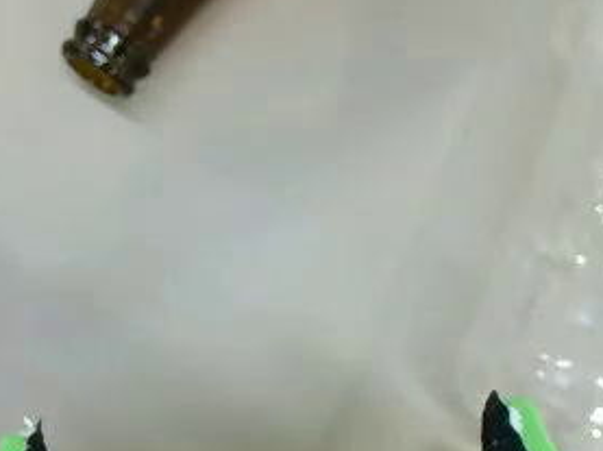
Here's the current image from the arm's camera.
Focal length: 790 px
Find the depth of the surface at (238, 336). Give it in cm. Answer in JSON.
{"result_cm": 25.0}

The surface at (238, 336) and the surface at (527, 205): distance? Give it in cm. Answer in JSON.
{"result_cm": 11.2}

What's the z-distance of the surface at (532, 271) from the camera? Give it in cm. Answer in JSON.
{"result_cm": 27.2}

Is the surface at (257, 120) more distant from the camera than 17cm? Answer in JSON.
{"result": true}

